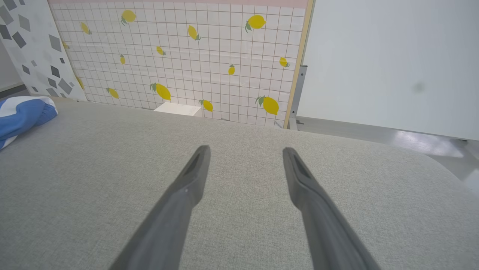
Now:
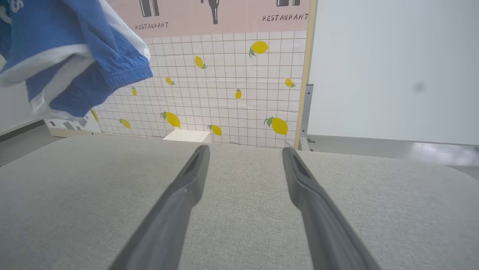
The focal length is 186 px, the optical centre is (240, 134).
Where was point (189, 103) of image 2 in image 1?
[180, 76]
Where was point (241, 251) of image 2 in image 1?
[227, 214]
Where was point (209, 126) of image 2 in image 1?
[200, 101]
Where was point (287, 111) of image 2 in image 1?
[279, 91]
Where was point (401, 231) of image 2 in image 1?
[368, 204]
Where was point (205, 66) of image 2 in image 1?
[198, 37]
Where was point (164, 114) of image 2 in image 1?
[154, 85]
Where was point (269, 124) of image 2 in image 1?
[260, 103]
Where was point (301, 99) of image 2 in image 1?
[293, 80]
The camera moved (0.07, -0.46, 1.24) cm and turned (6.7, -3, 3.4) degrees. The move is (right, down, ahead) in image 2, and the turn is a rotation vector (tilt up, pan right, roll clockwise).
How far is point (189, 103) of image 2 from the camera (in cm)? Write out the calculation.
In image 1: (180, 76)
Lens distortion: small
Corrected for the turn = (180, 76) rotated by (-6.7, 3, -3.4) degrees = (190, 103)
Disparity in x = 190 - 189 = 1 px, too small to triangulate
Depth ~ 94.9 cm
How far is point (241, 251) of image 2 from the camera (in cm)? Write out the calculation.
In image 1: (227, 214)
Lens distortion: small
Corrected for the turn = (227, 214) rotated by (-6.7, 3, -3.4) degrees = (242, 241)
Disparity in y = 241 - 251 = -10 px
Pixels from centre = 241 - 134 = 107 px
Depth = (focal length * move down - pixels from centre * move ahead) / disparity = (186 * (-0.46) - 107 * 1.24) / (-10) = (-85.56 - 132.68) / (-10) = -218.24 / (-10) = 21.8 cm
